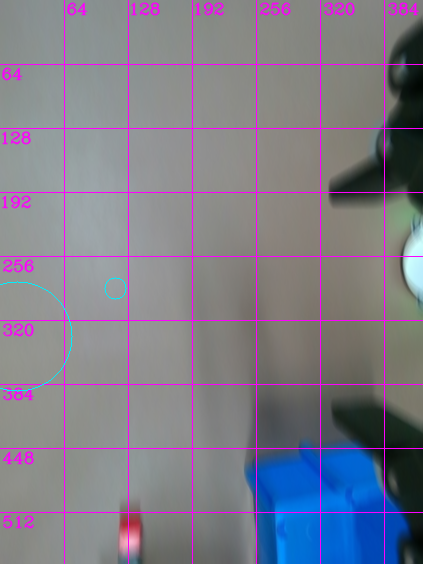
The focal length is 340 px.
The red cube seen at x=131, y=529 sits 0.567 metres from the camera.
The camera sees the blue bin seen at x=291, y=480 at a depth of 0.584 metres.
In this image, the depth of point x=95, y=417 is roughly 0.582 metres.
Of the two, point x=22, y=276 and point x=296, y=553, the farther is point x=296, y=553.
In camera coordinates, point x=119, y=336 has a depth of 0.586 metres.
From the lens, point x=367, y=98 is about 0.676 metres away.
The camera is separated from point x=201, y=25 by 0.596 metres.
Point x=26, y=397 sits 0.555 metres from the camera.
